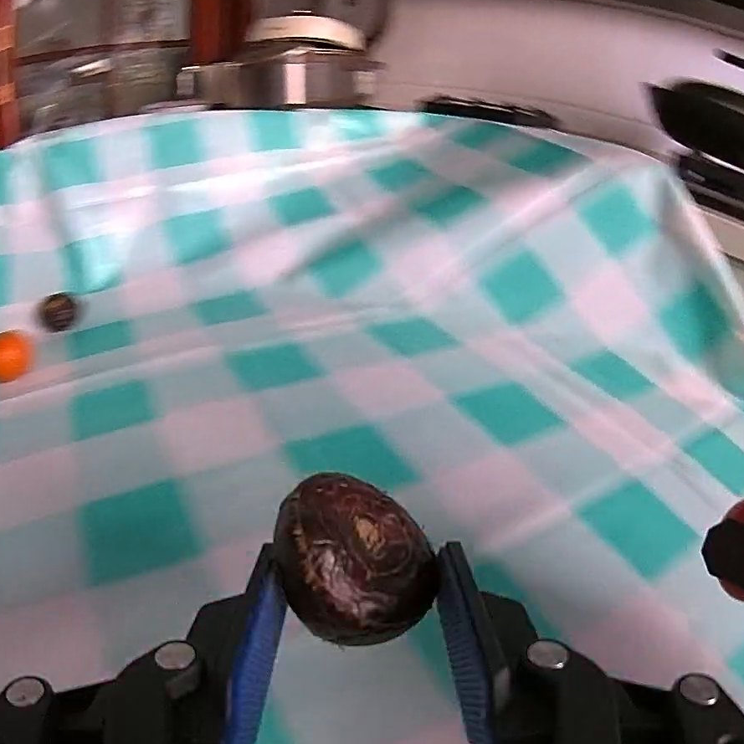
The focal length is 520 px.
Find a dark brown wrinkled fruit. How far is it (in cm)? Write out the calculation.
Pixel: (355, 562)
Opposite edges: (291, 492), (406, 628)
Size in the image = √((406 − 291)² + (628 − 492)²) = 178 px
Physical size ≈ 4.0 cm
Depth = focal length × physical size ÷ size in the image = 520 × 4.0 ÷ 178 = 11.7 cm
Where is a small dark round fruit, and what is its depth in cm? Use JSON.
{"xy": [57, 313], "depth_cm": 38.5}
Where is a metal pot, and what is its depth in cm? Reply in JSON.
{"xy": [726, 125], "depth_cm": 52.8}
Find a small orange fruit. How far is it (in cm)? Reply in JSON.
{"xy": [6, 355], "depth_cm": 31.5}
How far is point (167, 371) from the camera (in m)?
0.342
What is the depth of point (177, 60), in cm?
128.5
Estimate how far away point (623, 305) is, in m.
0.395
